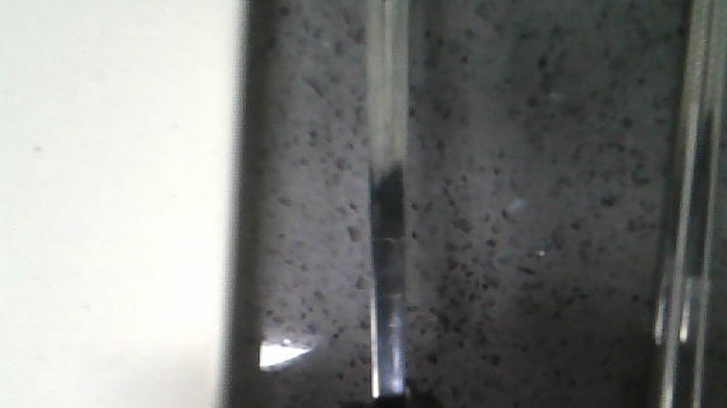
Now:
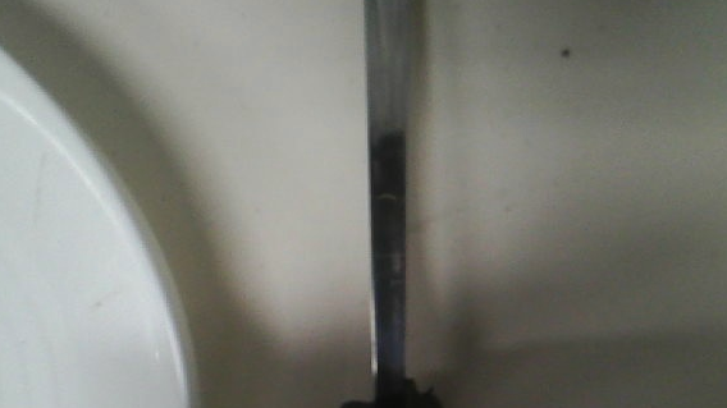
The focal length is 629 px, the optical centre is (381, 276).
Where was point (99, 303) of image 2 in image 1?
out of view
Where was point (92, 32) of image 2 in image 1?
out of view
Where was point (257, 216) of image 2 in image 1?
out of view
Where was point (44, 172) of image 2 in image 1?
out of view
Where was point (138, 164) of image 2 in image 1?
out of view
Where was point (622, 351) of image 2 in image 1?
out of view
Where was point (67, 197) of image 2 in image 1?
out of view
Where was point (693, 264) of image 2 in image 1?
out of view
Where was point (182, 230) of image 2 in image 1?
out of view
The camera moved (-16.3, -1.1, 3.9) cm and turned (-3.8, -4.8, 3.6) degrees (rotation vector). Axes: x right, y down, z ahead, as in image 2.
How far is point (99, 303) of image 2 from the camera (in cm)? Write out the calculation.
In image 1: out of view, so can't triangulate
Depth by eye ≈ 13.3 cm
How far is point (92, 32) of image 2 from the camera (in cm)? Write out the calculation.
In image 1: out of view, so can't triangulate
Depth by eye ≈ 12.9 cm
